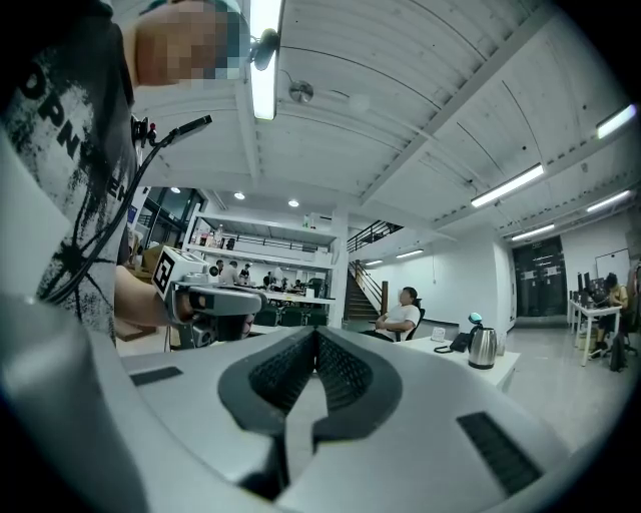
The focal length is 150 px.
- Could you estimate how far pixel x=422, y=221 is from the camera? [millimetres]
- 3060 millimetres, roughly.
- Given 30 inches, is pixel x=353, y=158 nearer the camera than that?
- No
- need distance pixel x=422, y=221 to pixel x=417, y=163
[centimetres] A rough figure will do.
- Approximately 177 centimetres.
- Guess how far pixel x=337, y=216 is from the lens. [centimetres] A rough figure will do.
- Around 253 centimetres.
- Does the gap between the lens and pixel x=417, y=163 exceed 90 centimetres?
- Yes
